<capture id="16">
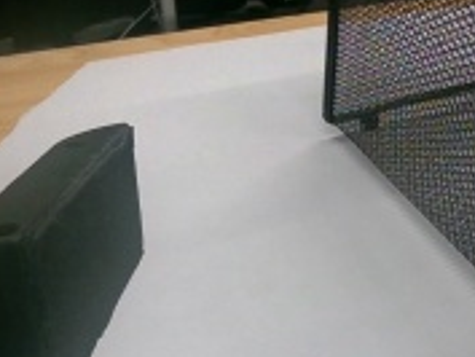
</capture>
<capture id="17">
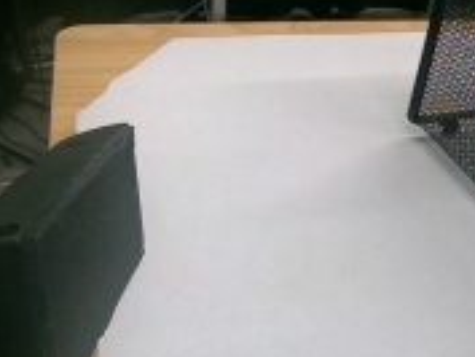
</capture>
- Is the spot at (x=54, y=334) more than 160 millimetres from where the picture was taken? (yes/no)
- No
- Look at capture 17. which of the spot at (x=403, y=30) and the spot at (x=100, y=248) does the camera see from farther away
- The spot at (x=403, y=30)
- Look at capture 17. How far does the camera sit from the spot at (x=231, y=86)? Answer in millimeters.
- About 389 millimetres
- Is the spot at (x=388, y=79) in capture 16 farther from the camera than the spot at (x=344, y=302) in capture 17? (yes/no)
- Yes
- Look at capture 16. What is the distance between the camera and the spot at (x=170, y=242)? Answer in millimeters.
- About 278 millimetres
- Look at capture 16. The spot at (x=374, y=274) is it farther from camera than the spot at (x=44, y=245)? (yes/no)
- Yes
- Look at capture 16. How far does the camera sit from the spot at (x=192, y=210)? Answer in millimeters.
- About 296 millimetres
